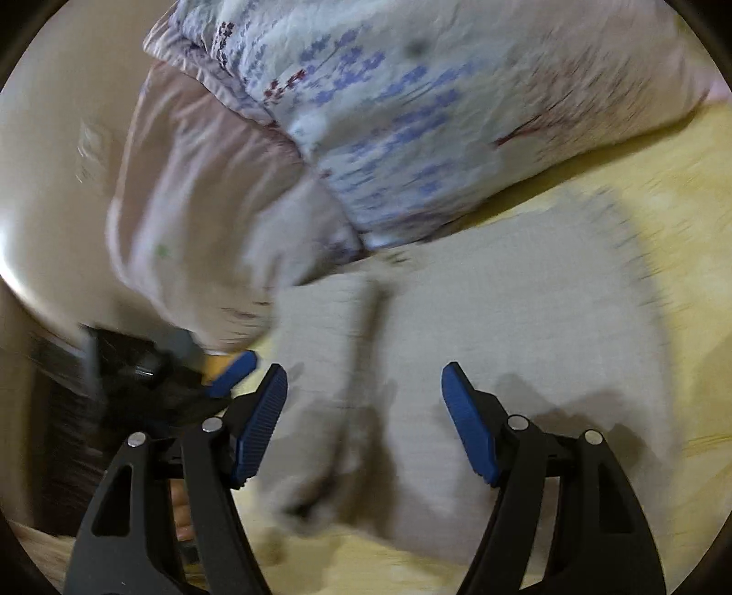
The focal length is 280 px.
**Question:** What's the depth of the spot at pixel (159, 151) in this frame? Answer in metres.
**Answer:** 0.212 metres

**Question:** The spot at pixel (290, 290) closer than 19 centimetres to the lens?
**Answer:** No

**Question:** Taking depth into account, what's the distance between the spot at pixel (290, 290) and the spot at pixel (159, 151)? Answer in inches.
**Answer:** 8.9 inches

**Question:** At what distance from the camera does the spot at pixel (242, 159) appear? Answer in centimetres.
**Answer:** 23.3 centimetres

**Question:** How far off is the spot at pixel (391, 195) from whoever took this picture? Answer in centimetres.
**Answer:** 20.6 centimetres

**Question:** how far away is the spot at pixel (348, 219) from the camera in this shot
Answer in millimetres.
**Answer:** 278 millimetres

